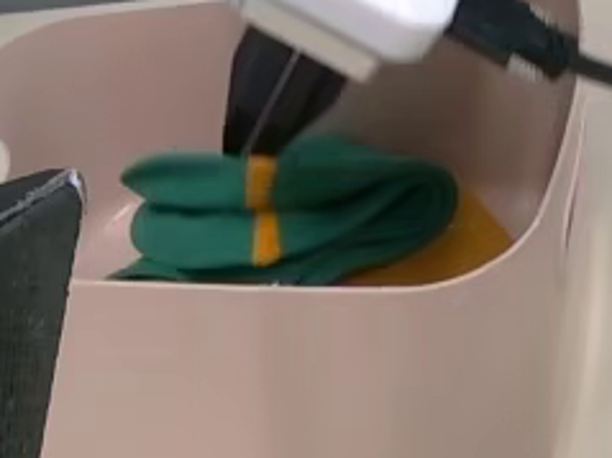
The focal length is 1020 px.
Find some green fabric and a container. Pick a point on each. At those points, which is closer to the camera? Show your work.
Green fabric: at (354, 208), depth ≈ 33.4 cm
Container: at (316, 397), depth ≈ 26.7 cm
Comparison: 26.7 < 33.4
Closer: container
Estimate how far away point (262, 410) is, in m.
0.277
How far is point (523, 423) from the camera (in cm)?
27.5
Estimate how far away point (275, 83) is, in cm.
29.8
